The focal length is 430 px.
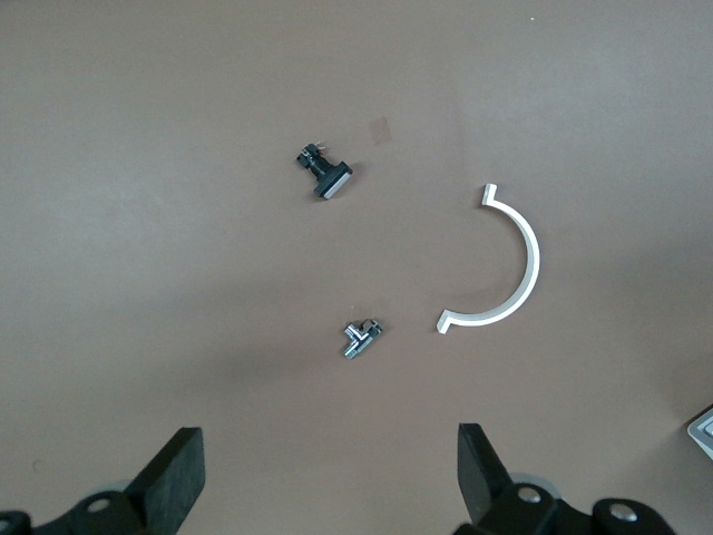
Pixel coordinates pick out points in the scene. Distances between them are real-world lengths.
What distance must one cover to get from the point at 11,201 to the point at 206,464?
1.451ft

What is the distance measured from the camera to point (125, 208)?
0.557m

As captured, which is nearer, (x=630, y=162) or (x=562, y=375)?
(x=630, y=162)

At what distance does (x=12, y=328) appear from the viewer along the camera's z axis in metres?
0.594

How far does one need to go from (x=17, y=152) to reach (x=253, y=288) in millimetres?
348

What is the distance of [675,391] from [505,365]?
229 mm

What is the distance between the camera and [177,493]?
0.430ft

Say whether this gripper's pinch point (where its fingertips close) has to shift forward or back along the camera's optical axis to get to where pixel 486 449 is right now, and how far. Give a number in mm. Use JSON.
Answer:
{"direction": "back", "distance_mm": 36}

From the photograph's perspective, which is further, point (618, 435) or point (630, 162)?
point (618, 435)

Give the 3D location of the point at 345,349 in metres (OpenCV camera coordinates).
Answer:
(-0.019, 0.102, 0.575)

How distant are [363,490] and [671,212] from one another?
54.7 cm

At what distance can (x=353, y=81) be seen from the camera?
1.694 feet

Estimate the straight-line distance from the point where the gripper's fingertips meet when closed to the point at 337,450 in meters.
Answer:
0.480

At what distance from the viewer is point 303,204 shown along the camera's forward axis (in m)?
0.545

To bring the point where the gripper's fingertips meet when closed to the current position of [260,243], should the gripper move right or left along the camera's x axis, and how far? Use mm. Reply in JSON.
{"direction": "left", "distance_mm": 118}

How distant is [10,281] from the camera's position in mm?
582

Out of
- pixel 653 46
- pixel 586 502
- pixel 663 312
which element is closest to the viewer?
pixel 653 46

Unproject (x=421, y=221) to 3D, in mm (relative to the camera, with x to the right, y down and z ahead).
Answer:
(77, -64, 542)

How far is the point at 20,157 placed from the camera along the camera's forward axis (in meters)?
0.551

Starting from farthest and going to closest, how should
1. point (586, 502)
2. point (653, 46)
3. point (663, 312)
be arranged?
point (586, 502)
point (663, 312)
point (653, 46)

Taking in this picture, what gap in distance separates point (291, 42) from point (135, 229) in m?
0.307

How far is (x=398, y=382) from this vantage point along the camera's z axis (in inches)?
22.93

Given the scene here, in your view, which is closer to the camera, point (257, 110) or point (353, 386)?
point (257, 110)

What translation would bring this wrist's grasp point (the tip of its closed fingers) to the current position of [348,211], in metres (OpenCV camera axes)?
(-0.005, -0.139, 0.380)

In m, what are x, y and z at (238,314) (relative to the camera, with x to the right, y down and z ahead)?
(-0.161, 0.057, 0.575)

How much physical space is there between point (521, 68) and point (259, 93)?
0.315 meters

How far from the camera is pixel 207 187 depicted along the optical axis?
54.7 cm
